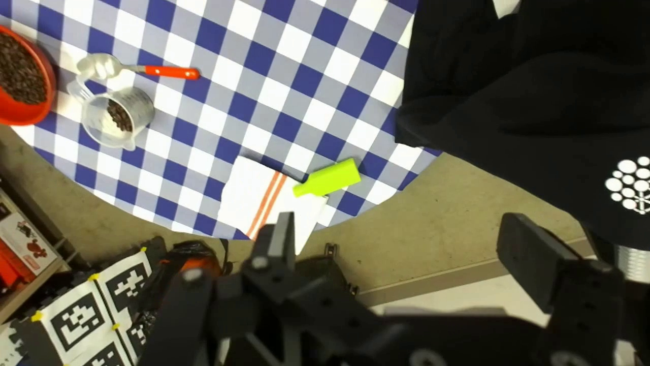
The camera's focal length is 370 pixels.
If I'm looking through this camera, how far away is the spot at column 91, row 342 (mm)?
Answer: 1488
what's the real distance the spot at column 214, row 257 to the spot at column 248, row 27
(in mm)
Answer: 1308
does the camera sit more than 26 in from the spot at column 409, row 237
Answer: Yes.
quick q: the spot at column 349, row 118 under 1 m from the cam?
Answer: Yes.
